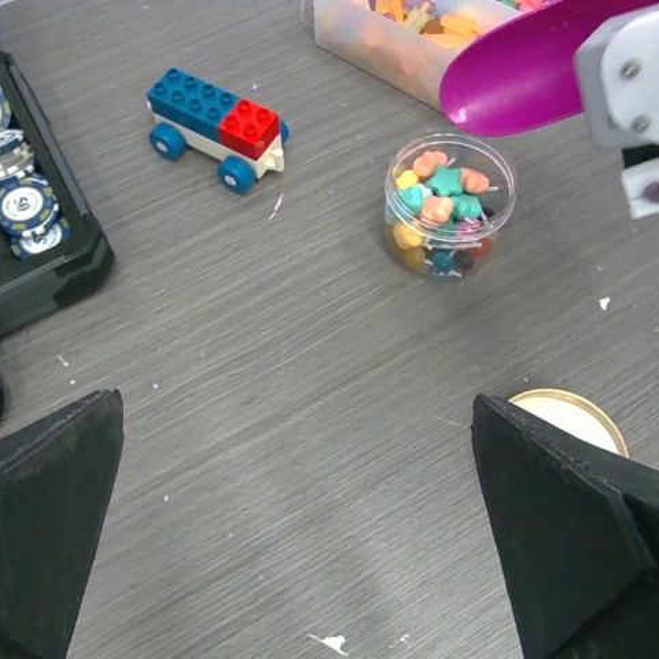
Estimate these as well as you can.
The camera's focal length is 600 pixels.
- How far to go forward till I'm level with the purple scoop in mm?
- 225 mm
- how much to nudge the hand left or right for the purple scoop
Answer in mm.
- right: 114 mm
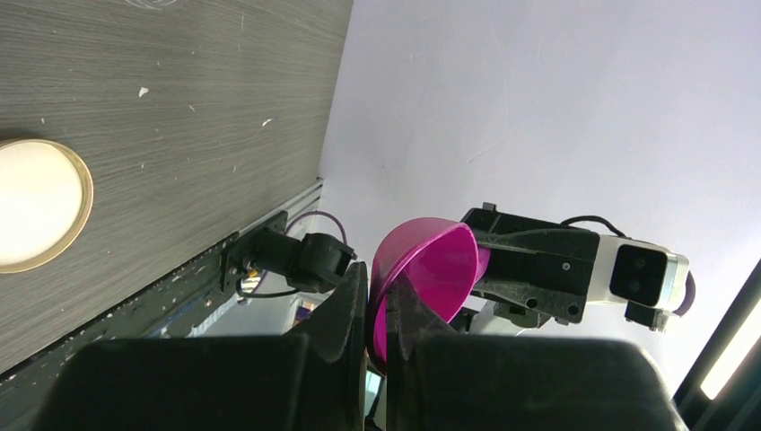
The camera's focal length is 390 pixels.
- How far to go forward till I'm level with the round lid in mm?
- 95 mm
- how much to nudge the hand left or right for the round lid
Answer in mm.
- left: 213 mm
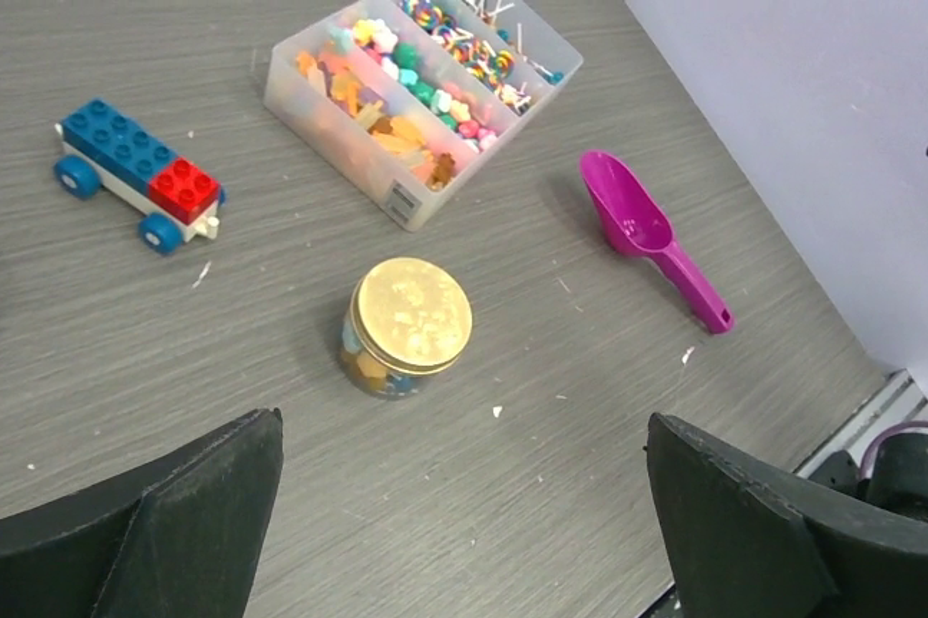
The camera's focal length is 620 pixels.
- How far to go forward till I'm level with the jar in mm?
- 195 mm
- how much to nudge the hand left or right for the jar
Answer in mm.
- left: 41 mm
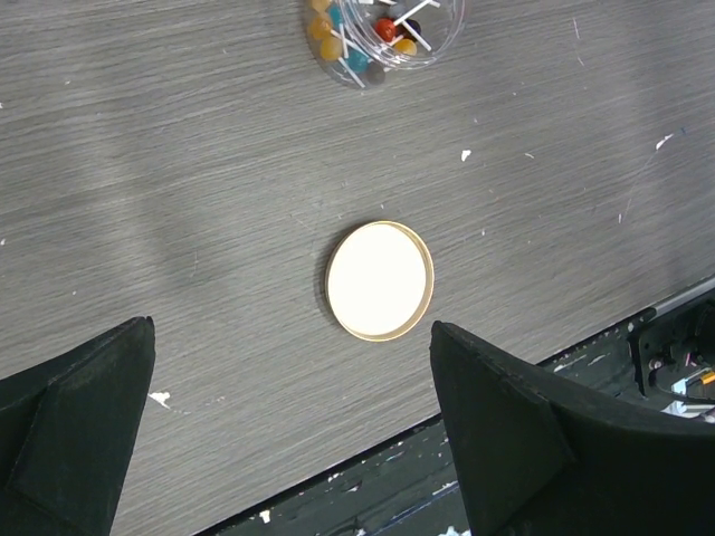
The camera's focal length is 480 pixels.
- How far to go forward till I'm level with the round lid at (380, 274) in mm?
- 140 mm
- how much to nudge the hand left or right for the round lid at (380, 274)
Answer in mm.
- right: 61 mm
